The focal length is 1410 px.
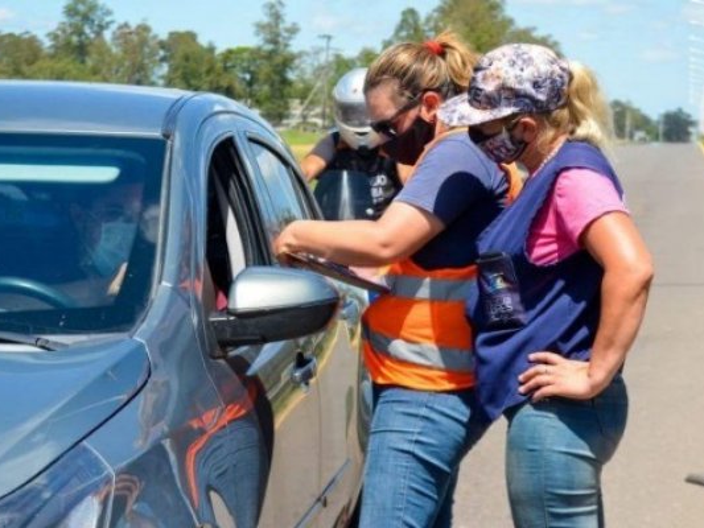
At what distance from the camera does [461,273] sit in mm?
3702

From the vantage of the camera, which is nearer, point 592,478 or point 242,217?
point 592,478

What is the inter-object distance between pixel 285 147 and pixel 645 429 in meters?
3.53

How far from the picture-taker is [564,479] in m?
3.42

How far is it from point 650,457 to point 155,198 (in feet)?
14.3

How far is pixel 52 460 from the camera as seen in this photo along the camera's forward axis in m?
2.49

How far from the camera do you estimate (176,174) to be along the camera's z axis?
3.50 m

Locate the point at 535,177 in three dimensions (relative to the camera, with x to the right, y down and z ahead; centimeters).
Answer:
(45, -21, 343)

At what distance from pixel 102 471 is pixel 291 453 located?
113cm

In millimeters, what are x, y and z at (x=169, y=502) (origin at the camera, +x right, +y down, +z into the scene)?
(-345, 452, 2681)

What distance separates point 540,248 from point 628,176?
1517 inches

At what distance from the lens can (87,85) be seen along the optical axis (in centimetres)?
413

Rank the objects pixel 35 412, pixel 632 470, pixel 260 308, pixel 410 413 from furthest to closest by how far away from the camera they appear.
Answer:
pixel 632 470
pixel 410 413
pixel 260 308
pixel 35 412

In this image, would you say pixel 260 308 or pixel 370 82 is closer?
pixel 260 308

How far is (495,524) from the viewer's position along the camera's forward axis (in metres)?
6.02

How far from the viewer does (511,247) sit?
3465 mm

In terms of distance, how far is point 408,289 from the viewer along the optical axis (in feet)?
12.3

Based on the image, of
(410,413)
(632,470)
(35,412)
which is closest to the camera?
(35,412)

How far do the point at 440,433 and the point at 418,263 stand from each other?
0.45 metres

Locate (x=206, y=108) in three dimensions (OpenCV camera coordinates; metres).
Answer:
(-0.41, -0.44, 3.98)

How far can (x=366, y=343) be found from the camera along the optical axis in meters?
3.97

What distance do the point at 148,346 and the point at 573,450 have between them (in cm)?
110

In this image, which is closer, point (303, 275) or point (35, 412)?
point (35, 412)
